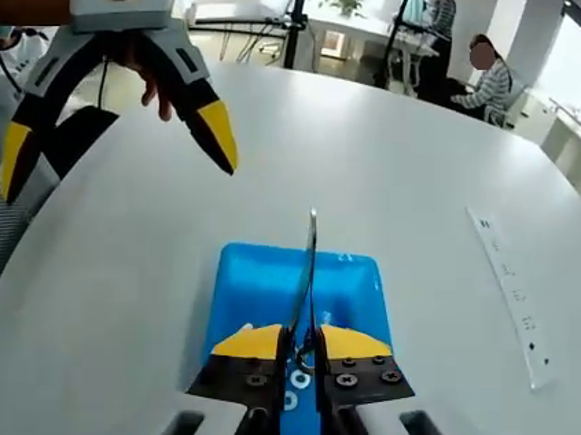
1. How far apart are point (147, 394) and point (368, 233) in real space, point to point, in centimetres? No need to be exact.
It's about 27 cm.
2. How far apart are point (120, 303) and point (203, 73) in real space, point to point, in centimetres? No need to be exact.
It's about 20 cm.
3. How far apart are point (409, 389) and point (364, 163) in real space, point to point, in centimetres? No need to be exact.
It's about 39 cm.
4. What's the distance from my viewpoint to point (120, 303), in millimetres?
Roughly 213 mm.
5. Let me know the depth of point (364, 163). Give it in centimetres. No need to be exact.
Estimated at 42 cm.
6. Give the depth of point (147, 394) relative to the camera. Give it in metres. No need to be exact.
Approximately 0.17 m.
